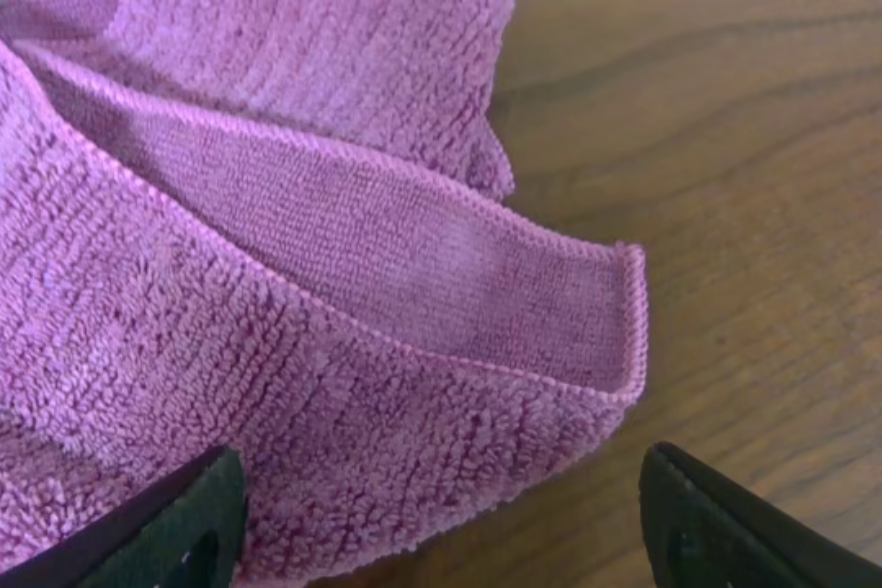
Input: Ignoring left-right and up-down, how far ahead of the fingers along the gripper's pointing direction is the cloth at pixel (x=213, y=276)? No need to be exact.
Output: 1 in
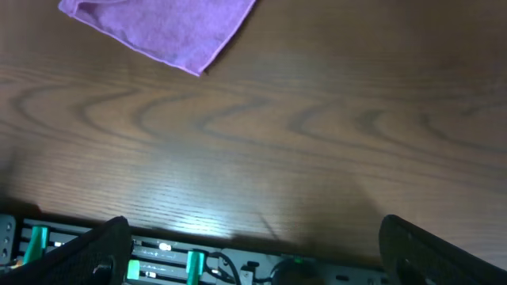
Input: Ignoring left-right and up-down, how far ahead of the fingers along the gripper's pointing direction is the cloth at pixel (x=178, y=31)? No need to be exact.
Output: 14 in
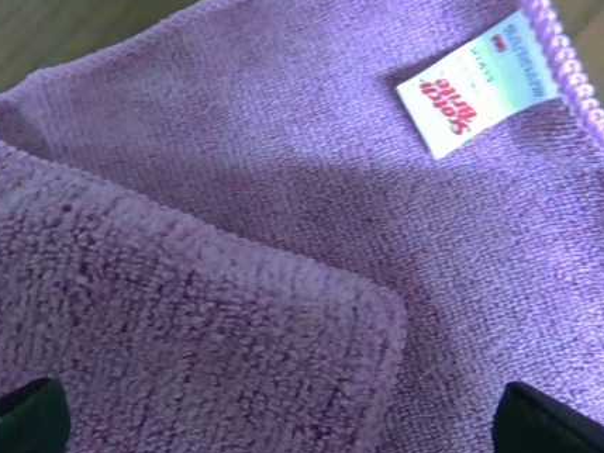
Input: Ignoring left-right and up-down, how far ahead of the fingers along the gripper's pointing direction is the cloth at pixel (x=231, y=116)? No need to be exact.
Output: 2 in
